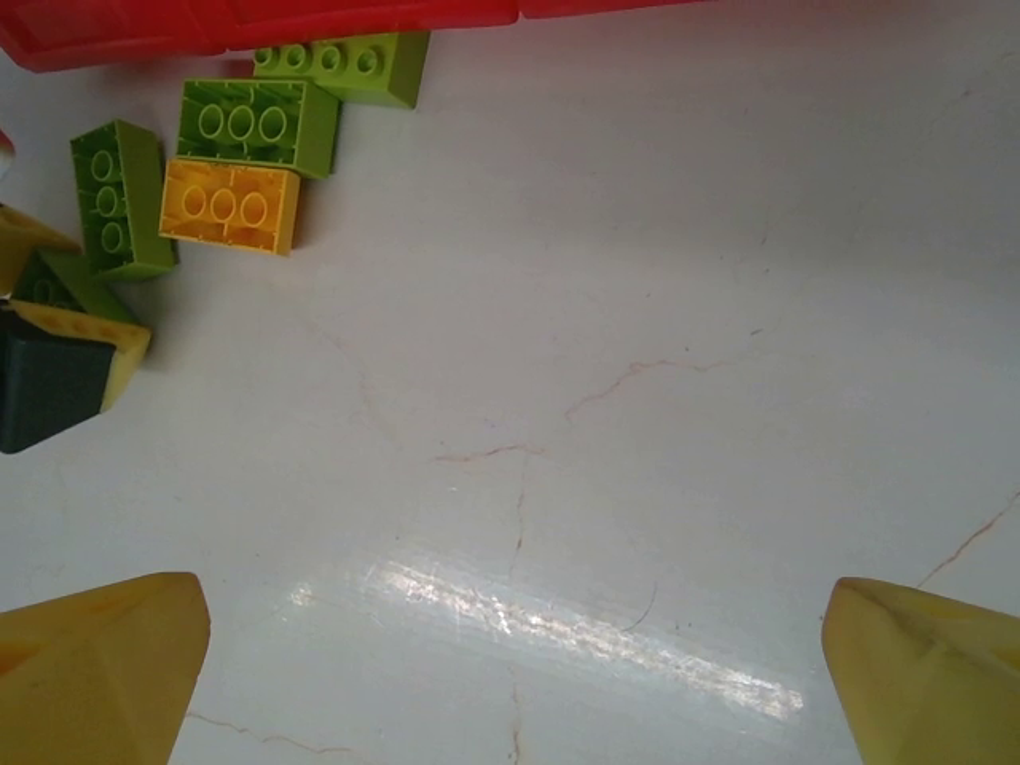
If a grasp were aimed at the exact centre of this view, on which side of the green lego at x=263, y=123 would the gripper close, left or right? Right
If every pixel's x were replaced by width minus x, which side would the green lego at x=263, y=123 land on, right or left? Right
